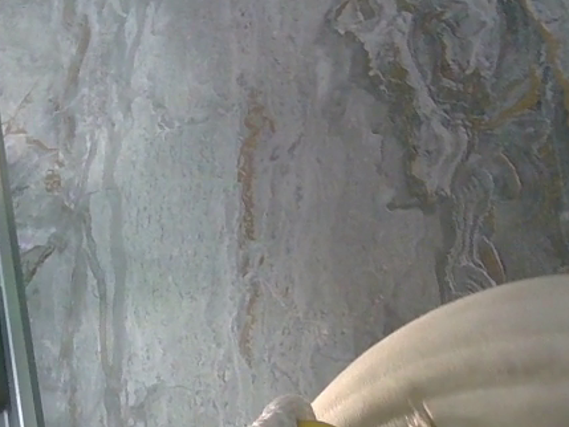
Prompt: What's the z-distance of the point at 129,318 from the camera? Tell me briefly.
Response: Roughly 27.3 cm from the viewpoint.

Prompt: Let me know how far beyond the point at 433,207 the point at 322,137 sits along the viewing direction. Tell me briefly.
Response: About 3.7 cm further away.

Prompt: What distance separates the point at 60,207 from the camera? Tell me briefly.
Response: It's about 33.9 cm away.

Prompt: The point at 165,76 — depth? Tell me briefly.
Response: Its depth is about 29.5 cm.

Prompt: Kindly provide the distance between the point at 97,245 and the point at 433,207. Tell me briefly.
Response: ~20.5 cm

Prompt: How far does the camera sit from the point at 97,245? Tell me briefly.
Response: It's about 30.5 cm away.

